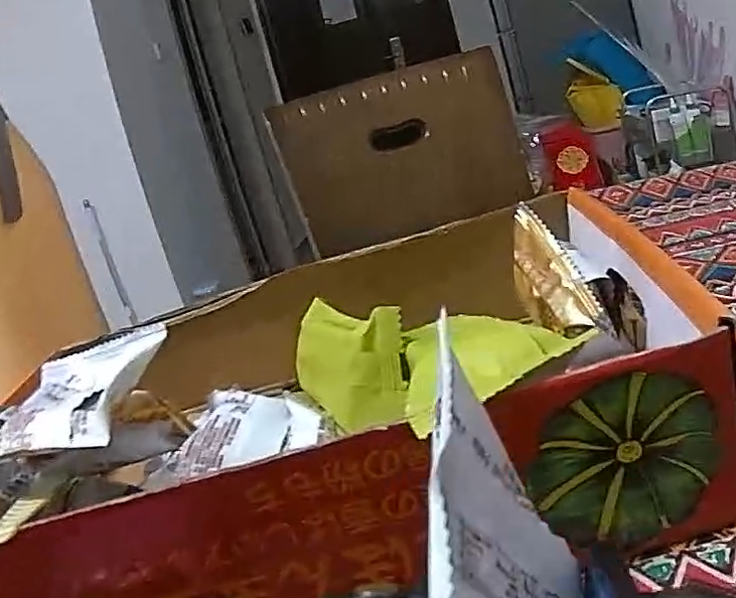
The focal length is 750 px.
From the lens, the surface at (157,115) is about 3065 mm away.
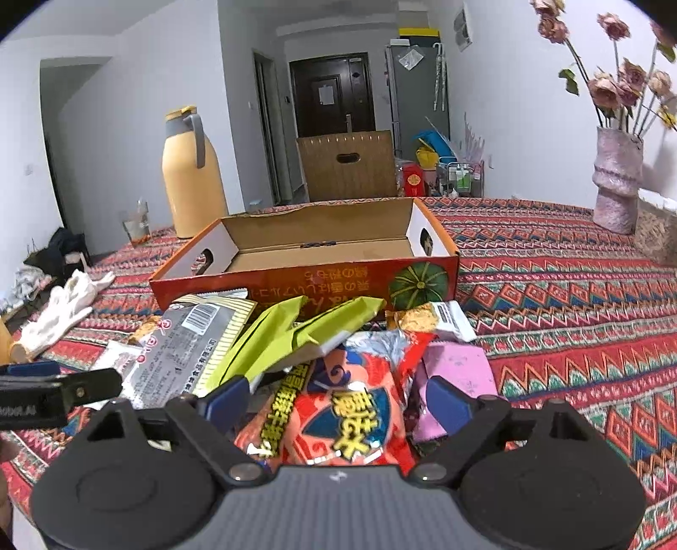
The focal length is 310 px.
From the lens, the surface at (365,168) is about 1191 mm away.
